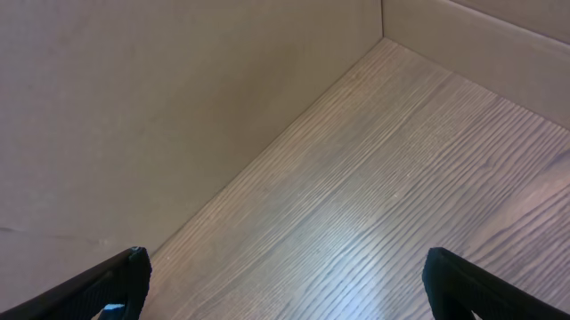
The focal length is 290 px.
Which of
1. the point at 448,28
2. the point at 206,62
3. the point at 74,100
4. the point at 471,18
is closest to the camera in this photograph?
the point at 74,100

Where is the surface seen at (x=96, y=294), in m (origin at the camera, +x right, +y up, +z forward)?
(-0.046, -0.033, 0.070)

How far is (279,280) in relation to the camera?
1.618ft

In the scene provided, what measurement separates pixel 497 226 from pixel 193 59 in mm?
491

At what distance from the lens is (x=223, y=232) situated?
563 mm

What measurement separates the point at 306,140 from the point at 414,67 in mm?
256

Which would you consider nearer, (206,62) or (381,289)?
(206,62)

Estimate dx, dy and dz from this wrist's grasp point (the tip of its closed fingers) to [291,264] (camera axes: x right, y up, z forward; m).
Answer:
(0.016, -0.147, 0.402)

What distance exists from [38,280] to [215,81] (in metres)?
0.422

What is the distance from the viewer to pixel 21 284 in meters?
0.438

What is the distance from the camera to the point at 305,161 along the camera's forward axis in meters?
0.563

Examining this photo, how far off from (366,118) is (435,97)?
0.127 metres

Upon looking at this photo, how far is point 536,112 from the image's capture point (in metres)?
0.456

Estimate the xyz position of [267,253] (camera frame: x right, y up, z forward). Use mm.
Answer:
(-27, -170, 518)

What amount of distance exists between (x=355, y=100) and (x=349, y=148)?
4.26 inches

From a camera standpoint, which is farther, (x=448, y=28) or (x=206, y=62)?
(x=448, y=28)

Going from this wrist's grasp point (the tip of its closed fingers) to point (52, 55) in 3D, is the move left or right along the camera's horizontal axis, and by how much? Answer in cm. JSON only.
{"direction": "left", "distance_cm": 22.6}

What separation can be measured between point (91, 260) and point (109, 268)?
1.744 ft

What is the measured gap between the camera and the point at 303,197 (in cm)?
53.6

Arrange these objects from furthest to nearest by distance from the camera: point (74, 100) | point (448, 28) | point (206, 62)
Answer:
point (448, 28), point (206, 62), point (74, 100)

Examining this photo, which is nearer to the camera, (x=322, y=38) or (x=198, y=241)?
(x=322, y=38)

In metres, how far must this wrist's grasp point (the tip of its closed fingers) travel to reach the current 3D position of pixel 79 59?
0.324

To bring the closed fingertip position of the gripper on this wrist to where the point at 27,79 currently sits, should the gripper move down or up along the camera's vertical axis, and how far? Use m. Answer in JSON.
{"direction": "up", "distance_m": 0.113}

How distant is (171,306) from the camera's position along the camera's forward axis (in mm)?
544

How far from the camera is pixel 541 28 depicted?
0.362 metres

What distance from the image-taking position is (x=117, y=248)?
0.518 m

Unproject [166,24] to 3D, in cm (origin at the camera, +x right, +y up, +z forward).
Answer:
(-13.2, 15.4, 32.9)
